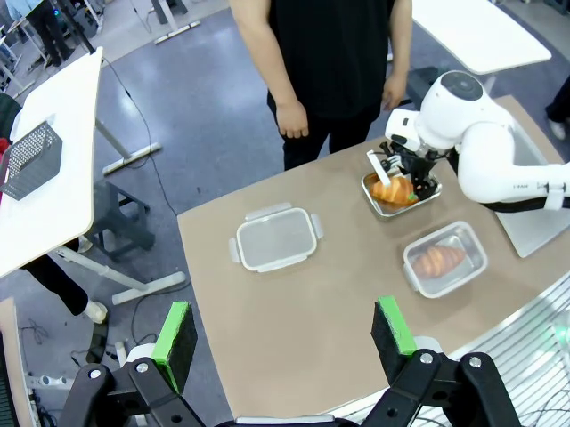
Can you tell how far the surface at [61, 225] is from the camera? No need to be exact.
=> 93 cm
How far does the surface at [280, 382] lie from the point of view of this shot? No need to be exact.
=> 66 cm
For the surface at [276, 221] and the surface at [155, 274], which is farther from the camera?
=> the surface at [155, 274]
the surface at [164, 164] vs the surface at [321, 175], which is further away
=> the surface at [164, 164]
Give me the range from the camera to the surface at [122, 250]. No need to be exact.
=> 180 cm
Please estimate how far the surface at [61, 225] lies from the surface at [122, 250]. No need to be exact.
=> 92 cm
